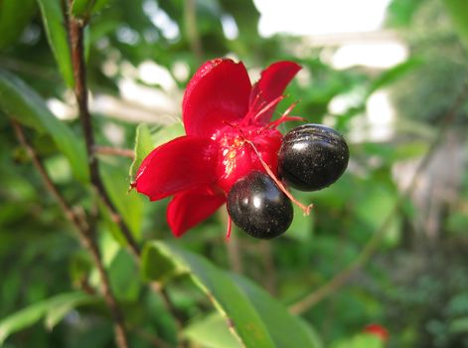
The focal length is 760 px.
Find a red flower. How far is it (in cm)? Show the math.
Location: (217, 140)
Edge pixels: (167, 220), (276, 63)
Size in the image = sqrt((276 - 167)^2 + (220 - 63)^2) = 191 px
Real size: about 2.4 cm
Distance from the camera = focal length * real size / size in the image = 760 * 2.4 / 191 = 9.5 cm
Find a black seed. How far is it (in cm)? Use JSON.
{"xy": [312, 157], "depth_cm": 8.5}
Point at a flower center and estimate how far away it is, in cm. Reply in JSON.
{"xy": [244, 152], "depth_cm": 9.4}
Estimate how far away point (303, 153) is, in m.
0.09
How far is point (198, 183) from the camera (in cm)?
9.5
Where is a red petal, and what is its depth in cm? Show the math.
Location: (177, 167)
Edge pixels: (135, 186), (217, 150)
Size in the image = sqrt((217 - 135)^2 + (186 - 150)^2) = 90 px
Real size: about 1.1 cm
Distance from the camera = focal length * real size / size in the image = 760 * 1.1 / 90 = 9.3 cm
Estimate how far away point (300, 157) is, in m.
0.09
